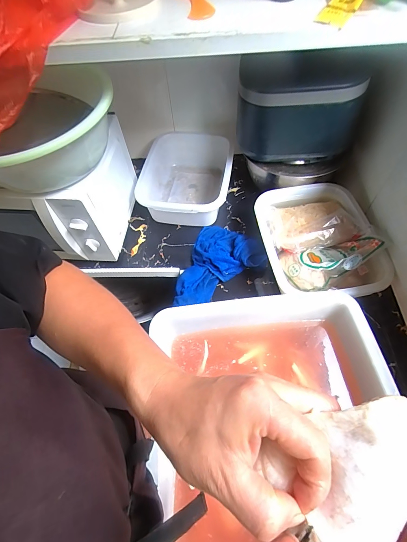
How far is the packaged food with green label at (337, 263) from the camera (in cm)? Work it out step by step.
Edge pixels: (280, 264), (385, 244)
Actual size ≈ 22.9 cm
Size in pixels = √((385 - 280)² + (264 - 244)²) = 107 px
Focal length ≈ 290 px
Distance from the camera = focal length · actual size / size in pixels = 290 · 22.9 / 107 = 62.1 cm
